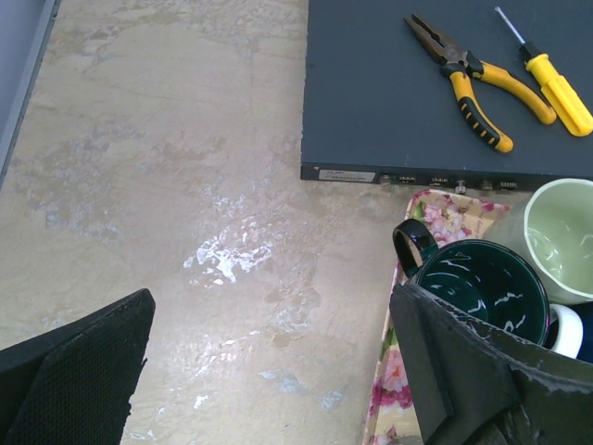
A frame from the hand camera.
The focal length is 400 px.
Query: Using clock directions with 12 straight ahead, is the pale green cup nearer 9 o'clock or 3 o'clock for someone in front of the camera facing it?
Result: 9 o'clock.
Query: Which answer, left or right, is the true side of the gripper where the pale green cup sits in the camera view?
Result: Right.
